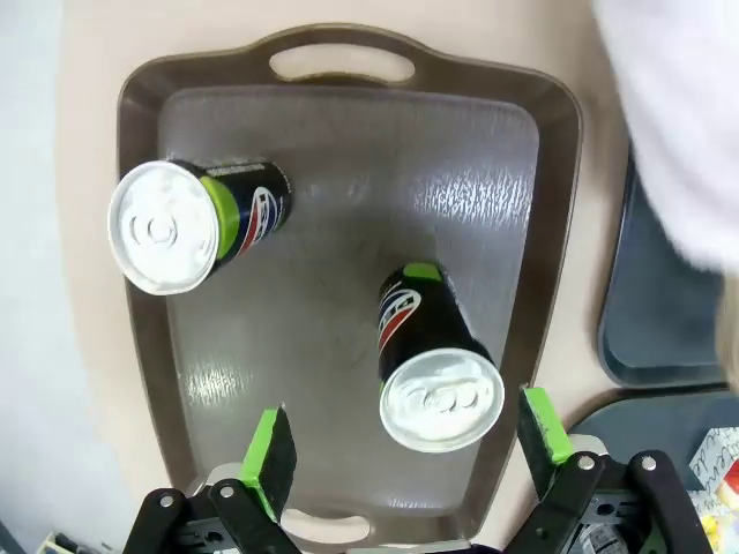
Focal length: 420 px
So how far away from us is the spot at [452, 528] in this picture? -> Approx. 34.6 cm
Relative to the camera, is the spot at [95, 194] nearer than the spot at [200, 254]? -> No
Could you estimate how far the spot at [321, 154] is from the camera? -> Approx. 24.7 cm
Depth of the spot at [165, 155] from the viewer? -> Approx. 25.1 cm
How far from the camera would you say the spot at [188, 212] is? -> Approx. 14.5 cm
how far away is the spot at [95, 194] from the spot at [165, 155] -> Approx. 7.2 cm
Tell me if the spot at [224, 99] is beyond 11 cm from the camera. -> Yes
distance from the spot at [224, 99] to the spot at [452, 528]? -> Approx. 40.3 cm
